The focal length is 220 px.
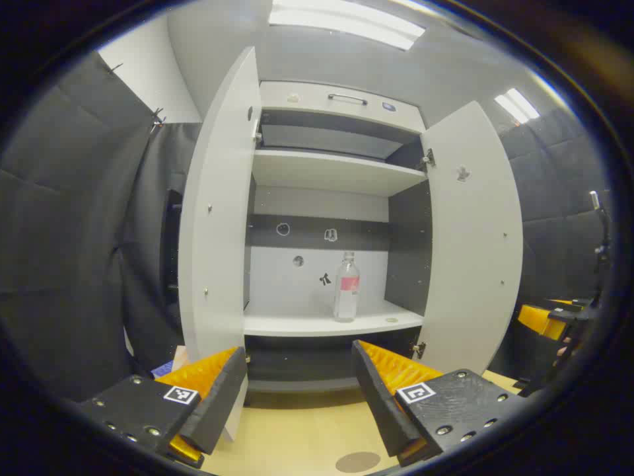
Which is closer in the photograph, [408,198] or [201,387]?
[201,387]

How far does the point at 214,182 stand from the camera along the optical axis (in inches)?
8.35

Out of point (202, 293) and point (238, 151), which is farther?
point (238, 151)

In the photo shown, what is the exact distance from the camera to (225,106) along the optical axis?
0.200m

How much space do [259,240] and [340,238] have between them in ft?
0.933

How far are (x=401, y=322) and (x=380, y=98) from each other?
0.755 metres

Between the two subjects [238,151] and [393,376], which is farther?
[238,151]

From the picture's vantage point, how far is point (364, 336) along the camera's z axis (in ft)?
2.316

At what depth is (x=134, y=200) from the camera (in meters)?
0.720

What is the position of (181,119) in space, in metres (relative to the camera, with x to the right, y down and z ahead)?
(-1.425, -1.496, 1.606)

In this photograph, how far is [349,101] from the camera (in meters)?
0.498

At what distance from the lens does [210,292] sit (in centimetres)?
20.7

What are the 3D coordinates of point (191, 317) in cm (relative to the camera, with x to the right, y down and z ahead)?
(-11.2, 8.3, 15.5)

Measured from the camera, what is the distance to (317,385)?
0.439 meters

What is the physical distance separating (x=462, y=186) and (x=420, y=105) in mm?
412

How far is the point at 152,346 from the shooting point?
0.639 metres

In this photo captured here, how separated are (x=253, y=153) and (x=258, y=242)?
0.371 m

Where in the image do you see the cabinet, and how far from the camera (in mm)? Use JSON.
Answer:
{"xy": [332, 99], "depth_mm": 491}

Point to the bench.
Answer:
[292, 430]
